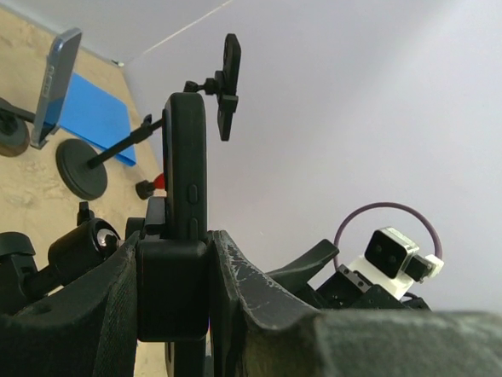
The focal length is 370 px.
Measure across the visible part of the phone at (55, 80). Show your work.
Actual span ≈ 15.6 cm
Opposite edges: (38, 149), (68, 29)
Span in the image = √((68 − 38)² + (149 − 29)²) = 124 px
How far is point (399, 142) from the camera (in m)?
0.807
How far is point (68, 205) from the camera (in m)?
0.567
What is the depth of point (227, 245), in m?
0.131
